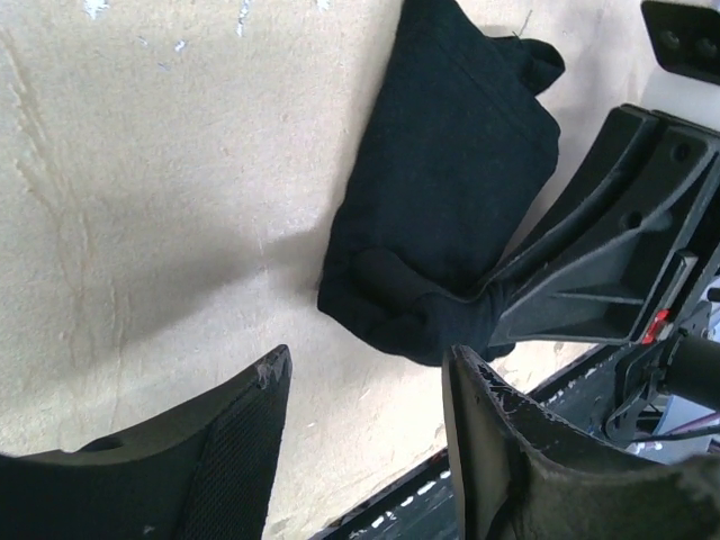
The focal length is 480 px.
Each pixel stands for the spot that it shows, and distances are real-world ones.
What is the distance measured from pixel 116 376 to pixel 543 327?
0.570ft

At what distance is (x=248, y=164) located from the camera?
16.9 cm

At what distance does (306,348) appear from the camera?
203 mm

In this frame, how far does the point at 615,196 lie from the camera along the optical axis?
0.693 feet

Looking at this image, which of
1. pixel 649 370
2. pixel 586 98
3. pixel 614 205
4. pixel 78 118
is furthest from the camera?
pixel 649 370

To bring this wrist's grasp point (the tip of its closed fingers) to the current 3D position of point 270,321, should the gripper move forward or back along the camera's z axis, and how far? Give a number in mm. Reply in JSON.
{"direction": "forward", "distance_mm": 41}

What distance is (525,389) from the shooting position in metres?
0.323

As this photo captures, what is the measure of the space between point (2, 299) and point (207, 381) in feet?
0.221

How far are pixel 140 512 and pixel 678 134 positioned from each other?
0.218 metres

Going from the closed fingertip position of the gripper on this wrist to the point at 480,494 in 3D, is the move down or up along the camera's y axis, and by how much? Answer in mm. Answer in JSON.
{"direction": "down", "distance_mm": 20}

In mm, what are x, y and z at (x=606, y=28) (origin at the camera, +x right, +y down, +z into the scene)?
(147, -143, 274)

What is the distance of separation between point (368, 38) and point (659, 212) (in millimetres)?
136

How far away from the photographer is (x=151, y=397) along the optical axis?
0.556ft

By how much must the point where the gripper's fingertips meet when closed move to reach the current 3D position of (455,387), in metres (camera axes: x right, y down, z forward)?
(0.021, 0.006, -0.017)

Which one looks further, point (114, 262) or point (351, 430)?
point (351, 430)

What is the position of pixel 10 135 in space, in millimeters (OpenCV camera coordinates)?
(-88, -34, 130)

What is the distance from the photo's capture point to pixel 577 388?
0.364m

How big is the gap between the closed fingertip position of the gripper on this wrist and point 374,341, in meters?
0.043

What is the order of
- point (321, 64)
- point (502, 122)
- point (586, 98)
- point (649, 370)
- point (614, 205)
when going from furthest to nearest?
point (649, 370)
point (586, 98)
point (502, 122)
point (614, 205)
point (321, 64)

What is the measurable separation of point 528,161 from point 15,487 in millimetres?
249

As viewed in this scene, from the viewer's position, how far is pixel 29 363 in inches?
5.74

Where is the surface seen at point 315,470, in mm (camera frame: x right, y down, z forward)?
(-20, 93, 224)

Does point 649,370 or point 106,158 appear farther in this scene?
point 649,370

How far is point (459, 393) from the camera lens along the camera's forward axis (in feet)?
0.417

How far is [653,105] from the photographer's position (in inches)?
8.53

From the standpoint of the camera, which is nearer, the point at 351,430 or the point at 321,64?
the point at 321,64

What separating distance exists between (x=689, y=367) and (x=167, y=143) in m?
0.469
